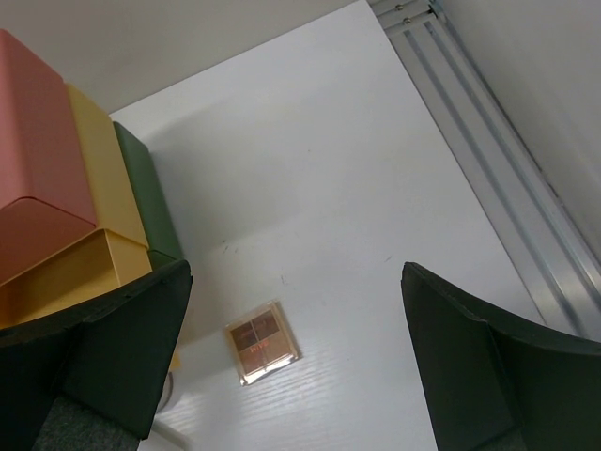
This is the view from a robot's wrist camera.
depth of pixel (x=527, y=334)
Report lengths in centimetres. 7.6 centimetres
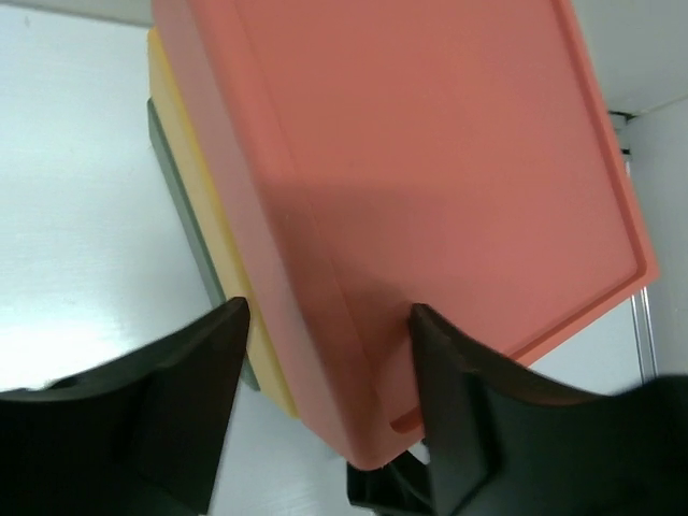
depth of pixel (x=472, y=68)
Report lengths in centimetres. 17.5 centimetres
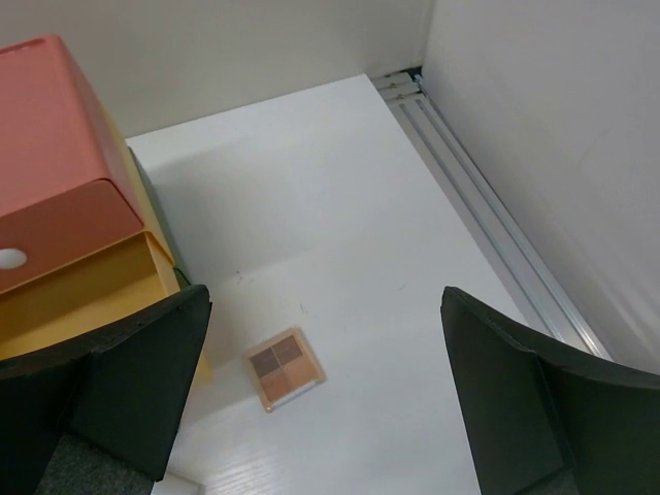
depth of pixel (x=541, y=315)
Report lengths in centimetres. 47.1 centimetres
